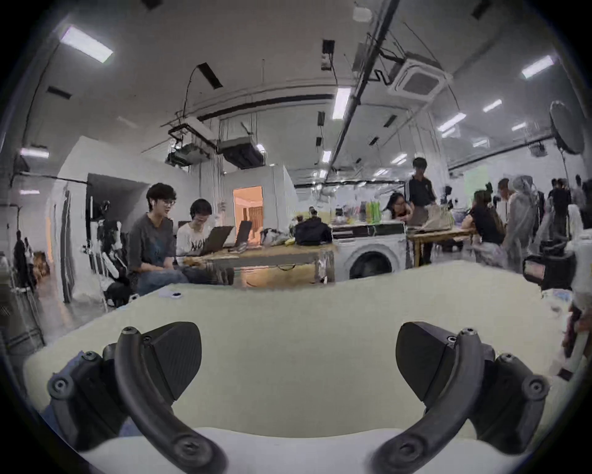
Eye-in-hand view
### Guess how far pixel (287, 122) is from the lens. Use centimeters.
595.2 centimeters.

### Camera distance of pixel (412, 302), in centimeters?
52.0 centimeters or so.

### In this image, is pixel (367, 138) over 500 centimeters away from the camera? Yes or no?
Yes

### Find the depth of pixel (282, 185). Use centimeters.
Roughly 607.4 centimeters.

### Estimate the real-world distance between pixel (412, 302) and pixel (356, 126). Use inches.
About 317.7 inches apart.

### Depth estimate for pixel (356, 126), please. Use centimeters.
Around 637.9 centimeters.

